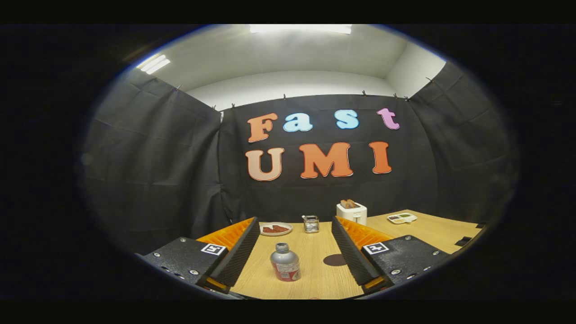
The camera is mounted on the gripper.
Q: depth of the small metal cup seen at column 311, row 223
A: 74.0 cm
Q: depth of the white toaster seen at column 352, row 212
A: 63.6 cm
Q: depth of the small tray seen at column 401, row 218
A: 64.1 cm
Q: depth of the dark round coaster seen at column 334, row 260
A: 41.3 cm
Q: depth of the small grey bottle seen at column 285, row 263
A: 29.6 cm
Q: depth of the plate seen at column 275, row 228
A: 82.8 cm
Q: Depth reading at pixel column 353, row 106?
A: 103.5 cm
